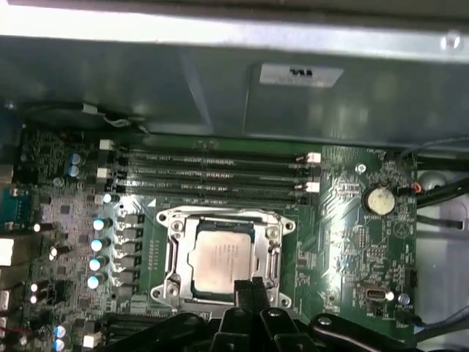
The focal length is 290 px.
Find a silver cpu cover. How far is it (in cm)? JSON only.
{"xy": [218, 246], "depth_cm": 20.7}
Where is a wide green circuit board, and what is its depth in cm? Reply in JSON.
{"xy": [344, 251], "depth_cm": 21.5}
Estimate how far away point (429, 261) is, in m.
0.228
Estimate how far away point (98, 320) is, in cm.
19.6
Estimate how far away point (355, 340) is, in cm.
9.9
